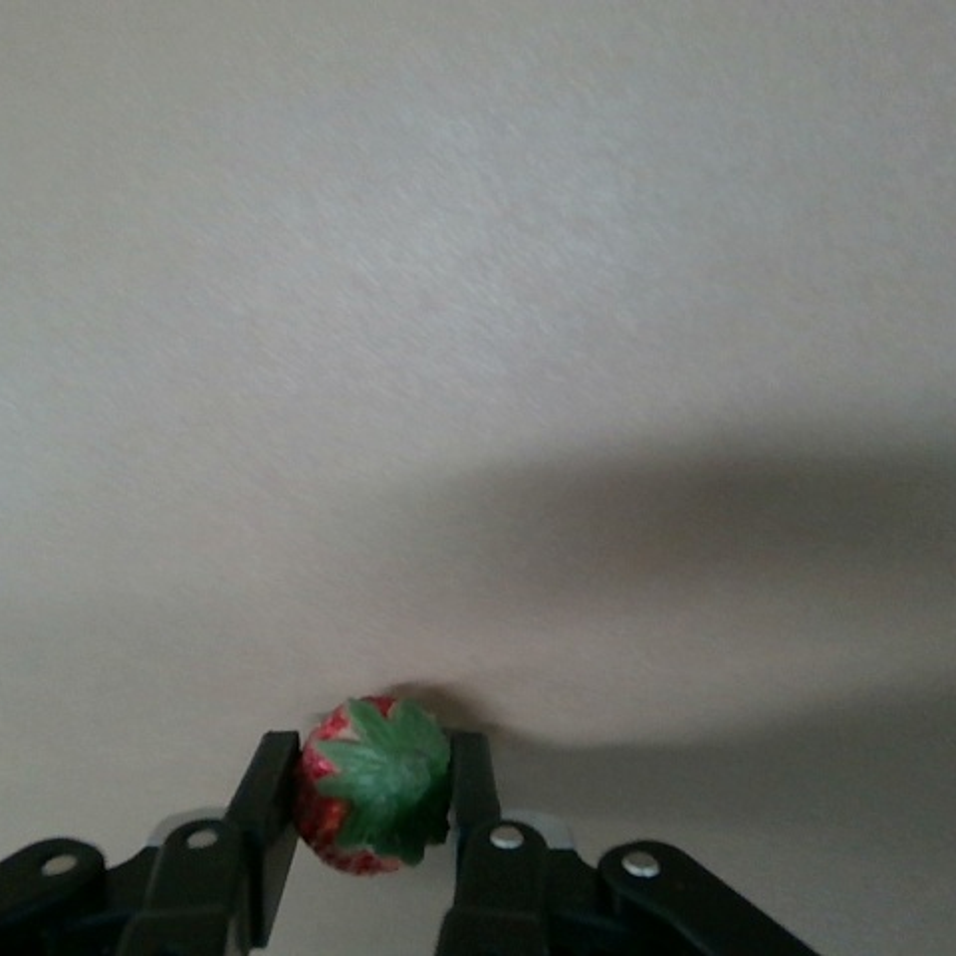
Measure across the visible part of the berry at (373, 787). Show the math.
True size ~ 3.2 cm
Endpoints: (368, 876), (379, 697)
Apparent size = sqrt((379 - 368)**2 + (876 - 697)**2) = 179 px
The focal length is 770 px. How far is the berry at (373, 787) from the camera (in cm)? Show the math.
Distance = focal length * true size / apparent size = 770 * 3.2 / 179 = 13.8 cm
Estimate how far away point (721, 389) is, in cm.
13.7
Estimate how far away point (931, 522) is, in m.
0.131
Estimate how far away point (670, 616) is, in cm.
14.4
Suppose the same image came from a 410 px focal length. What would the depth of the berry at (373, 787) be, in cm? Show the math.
Distance = focal length * true size / apparent size = 410 * 3.2 / 179 = 7.3 cm
